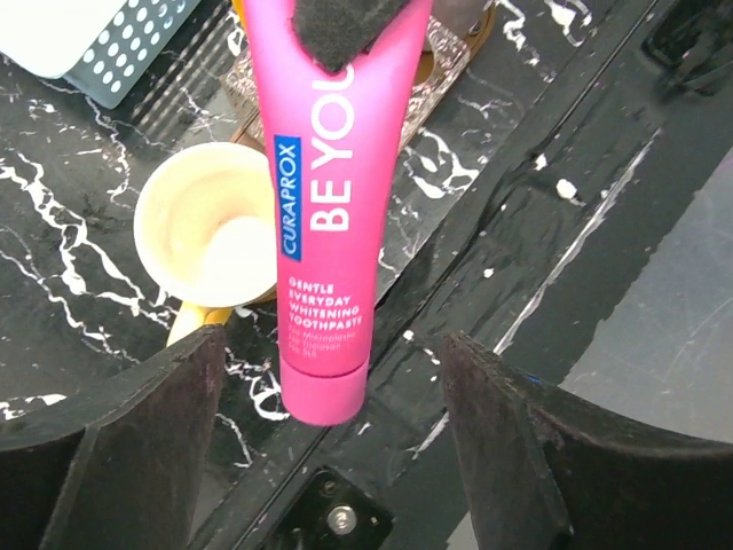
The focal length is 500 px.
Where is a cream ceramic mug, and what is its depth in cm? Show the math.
Position in the image: (203, 211)
Opposite edges: (183, 151), (236, 305)
Size in pixels = √((236 - 183)² + (305 - 151)²) = 163 px
Physical size ≈ 8.0 cm
Distance = focal length · physical size / size in pixels = 500 · 8.0 / 163 = 24.5 cm
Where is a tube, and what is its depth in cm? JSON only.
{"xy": [331, 114], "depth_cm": 11.2}
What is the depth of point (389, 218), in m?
0.376
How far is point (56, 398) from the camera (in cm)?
35.7
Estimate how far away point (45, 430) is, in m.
0.071
